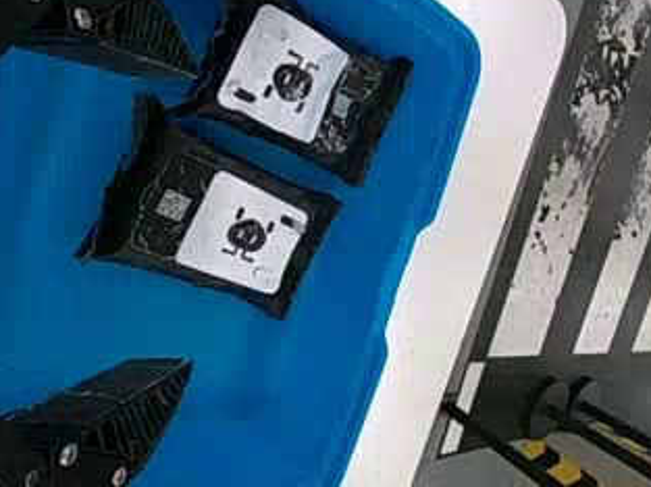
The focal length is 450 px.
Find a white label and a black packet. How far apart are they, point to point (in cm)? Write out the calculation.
White label: pixel (290, 65), depth ≈ 23.9 cm
Black packet: pixel (206, 221), depth ≈ 24.0 cm
Difference across the image ≈ 9.4 cm
Depth difference = 24.0 - 23.9 = 0.1 cm
Total distance = sqrt(difference across the image^2 + depth difference^2) = sqrt(9.4^2 + 0.1^2) = 9.4 cm
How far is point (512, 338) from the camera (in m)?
1.94
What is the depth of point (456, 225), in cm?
41.9
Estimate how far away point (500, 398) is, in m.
2.02
